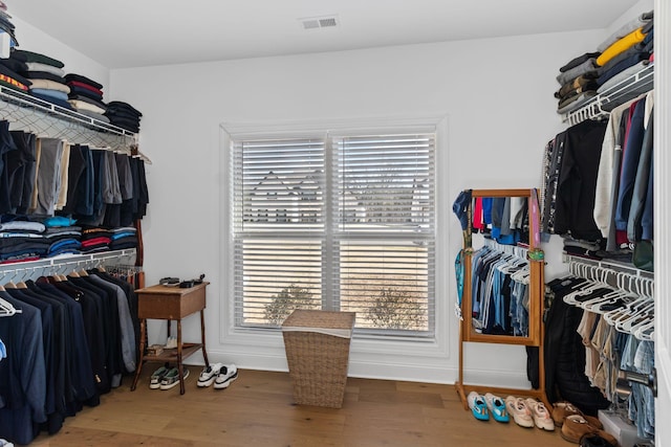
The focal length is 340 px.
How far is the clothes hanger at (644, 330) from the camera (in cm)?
158.0
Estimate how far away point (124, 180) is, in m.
2.758
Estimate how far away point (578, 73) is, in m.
2.333
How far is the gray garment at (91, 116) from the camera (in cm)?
270.5
